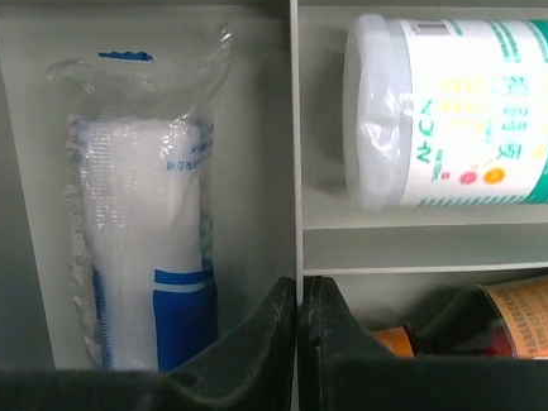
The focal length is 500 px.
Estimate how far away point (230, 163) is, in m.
0.14
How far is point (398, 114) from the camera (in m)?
0.10
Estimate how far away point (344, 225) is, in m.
0.15
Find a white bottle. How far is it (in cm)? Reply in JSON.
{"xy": [468, 111], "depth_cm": 10.5}
